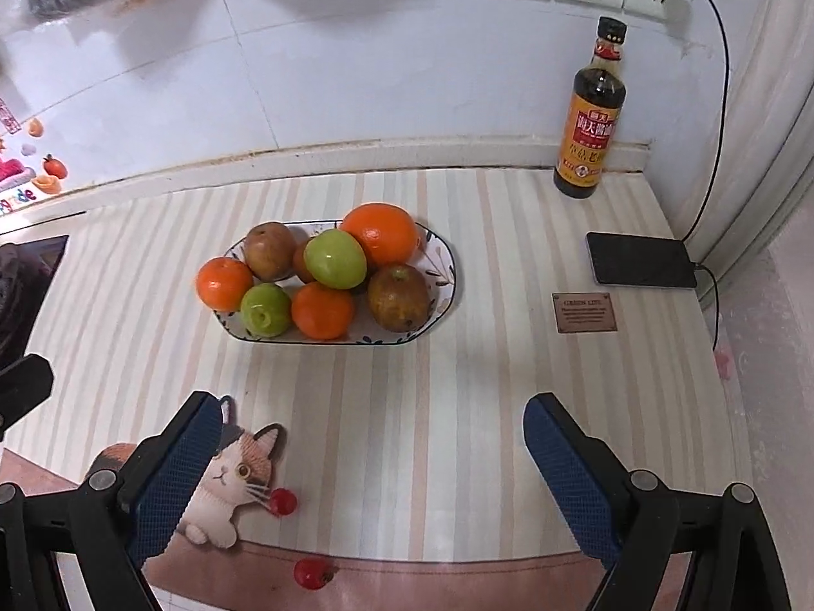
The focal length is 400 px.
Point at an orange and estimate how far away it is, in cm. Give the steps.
Pixel: (386, 233)
Edge pixels: (361, 206), (408, 260)
Size in pixels = √((408 − 361)² + (260 − 206)²) = 72 px
Actual size ≈ 7.4 cm
Distance = focal length × actual size / size in pixels = 400 × 7.4 / 72 = 41.1 cm
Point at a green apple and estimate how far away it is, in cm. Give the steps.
Pixel: (336, 259)
Edge pixels: (318, 235), (354, 287)
Size in pixels = √((354 − 318)² + (287 − 235)²) = 63 px
Actual size ≈ 5.9 cm
Distance = focal length × actual size / size in pixels = 400 × 5.9 / 63 = 37.5 cm
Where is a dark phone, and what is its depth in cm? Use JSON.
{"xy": [623, 259], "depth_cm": 41.6}
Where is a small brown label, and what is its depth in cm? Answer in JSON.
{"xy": [579, 311], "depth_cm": 39.9}
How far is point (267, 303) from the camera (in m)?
0.38
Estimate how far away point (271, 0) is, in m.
0.34
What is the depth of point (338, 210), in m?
0.52
